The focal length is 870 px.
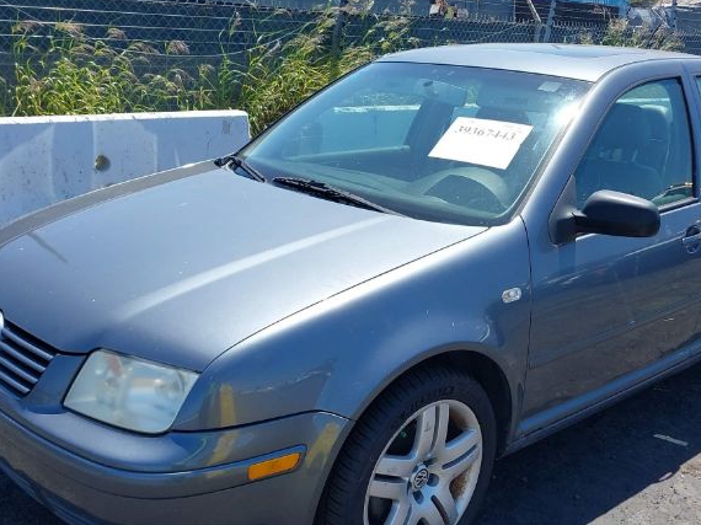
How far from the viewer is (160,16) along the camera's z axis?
7.58 m

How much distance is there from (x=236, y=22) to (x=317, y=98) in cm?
417

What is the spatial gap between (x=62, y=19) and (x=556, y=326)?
18.3 ft

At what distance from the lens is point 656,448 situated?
3836mm

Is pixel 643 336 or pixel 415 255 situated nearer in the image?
pixel 415 255

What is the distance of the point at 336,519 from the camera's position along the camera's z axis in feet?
8.33

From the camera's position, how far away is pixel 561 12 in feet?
42.2

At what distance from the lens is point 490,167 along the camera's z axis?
3200 mm

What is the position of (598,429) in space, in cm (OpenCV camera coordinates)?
(116, 78, 399)

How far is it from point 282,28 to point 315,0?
3.60ft

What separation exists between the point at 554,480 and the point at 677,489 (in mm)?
510

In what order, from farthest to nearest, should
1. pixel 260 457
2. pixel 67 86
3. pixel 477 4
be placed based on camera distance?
pixel 477 4 → pixel 67 86 → pixel 260 457

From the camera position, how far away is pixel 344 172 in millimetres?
3449

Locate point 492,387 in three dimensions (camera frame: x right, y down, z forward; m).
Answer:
(0.49, 0.43, 2.98)

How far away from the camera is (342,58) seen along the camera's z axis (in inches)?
338

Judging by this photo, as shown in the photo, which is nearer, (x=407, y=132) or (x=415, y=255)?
(x=415, y=255)

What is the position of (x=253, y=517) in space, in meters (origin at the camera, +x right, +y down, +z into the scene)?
(-0.26, 0.70, 2.37)

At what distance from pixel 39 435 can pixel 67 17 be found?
18.3 feet

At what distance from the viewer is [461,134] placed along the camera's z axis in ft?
11.2

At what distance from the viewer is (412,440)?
2748 mm

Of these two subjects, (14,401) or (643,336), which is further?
(643,336)

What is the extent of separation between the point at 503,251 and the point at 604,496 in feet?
4.02

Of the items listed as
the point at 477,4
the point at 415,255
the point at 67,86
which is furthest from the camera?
the point at 477,4
